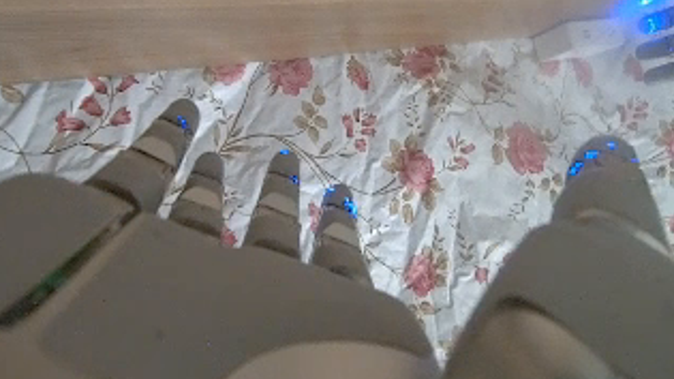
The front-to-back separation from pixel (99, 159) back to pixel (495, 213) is 17.6 cm.
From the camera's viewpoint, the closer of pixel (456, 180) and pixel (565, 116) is pixel (456, 180).
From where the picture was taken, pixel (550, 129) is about 77.9 cm away.
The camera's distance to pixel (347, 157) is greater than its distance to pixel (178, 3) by 23.7 cm.
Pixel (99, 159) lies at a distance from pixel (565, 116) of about 71.6 cm.
